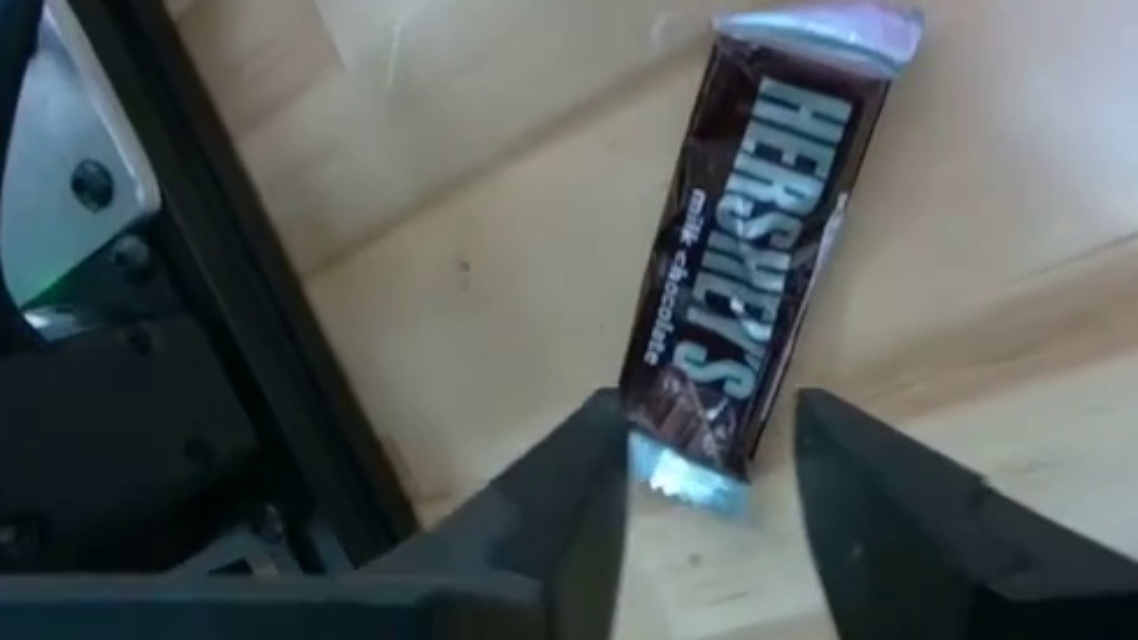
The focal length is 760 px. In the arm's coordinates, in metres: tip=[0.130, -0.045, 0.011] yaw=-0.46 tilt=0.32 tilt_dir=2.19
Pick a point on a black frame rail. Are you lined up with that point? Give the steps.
Black frame rail: at (245, 306)
Where the gripper would land: (733, 385)
Gap right in the image ≈ -0.094 m
Gap up in the image ≈ 0.008 m
Image right, in the arm's axes = (cos(yaw), sin(yaw)) = (cos(-0.46), sin(-0.46)) = (0.896, -0.444)
Image up, in the arm's axes = (-sin(yaw), cos(yaw)) = (0.444, 0.896)
Move = gap right × image right + gap up × image up = -0.094 × (0.896, -0.444) + 0.008 × (0.444, 0.896) = (-0.081, 0.049) m
Goal = tip + move = (0.130, -0.045) + (-0.081, 0.049) = (0.049, 0.004) m
Distance to move = √((-0.081)² + 0.049²) = 0.095 m
Lined up (within 0.02 m)? 0.095 ≥ 0.02, so no
